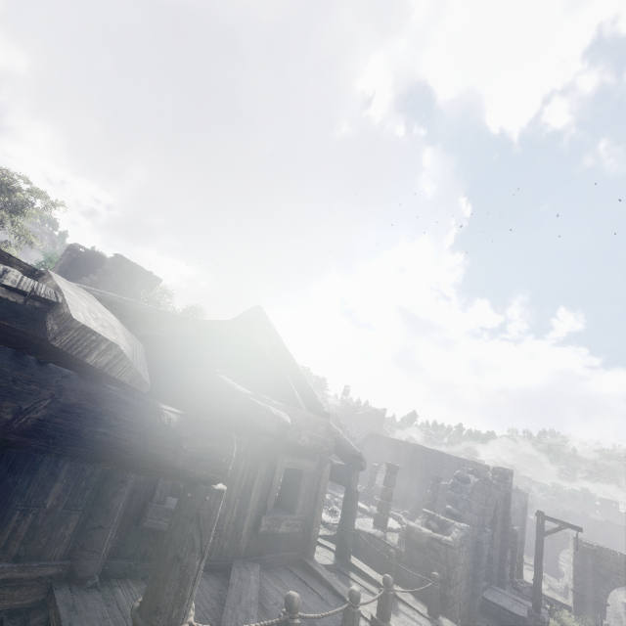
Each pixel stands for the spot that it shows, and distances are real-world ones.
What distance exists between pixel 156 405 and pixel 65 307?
1.45m

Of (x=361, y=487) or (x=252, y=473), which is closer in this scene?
(x=252, y=473)

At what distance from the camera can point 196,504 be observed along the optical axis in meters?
2.92

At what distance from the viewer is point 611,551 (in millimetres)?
25312

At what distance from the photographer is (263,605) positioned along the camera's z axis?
485 centimetres

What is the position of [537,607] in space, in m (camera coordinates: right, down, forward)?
(8.82, 11.59, 12.30)

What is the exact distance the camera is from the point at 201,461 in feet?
9.45

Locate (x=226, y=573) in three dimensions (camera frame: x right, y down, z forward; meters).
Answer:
(-1.50, 4.51, 5.41)

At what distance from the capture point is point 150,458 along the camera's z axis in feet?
8.25

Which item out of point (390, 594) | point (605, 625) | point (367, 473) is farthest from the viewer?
point (367, 473)

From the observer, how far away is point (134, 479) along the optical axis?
4434mm

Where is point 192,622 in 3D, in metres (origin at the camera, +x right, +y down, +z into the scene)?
(-1.04, 2.68, 2.71)

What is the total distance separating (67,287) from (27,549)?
3.35 metres

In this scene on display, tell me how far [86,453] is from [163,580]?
1377 mm

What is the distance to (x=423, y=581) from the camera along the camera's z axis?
8.59m

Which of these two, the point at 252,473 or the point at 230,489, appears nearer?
the point at 230,489

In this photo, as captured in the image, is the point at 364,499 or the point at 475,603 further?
the point at 364,499

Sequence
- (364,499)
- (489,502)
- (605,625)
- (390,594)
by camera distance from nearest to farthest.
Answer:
(390,594)
(489,502)
(605,625)
(364,499)

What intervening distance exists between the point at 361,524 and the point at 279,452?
14.3 m

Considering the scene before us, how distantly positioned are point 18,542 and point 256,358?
3888mm

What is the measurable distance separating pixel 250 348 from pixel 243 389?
141 cm

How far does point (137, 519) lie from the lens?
178 inches

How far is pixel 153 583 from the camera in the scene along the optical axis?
2.65 metres
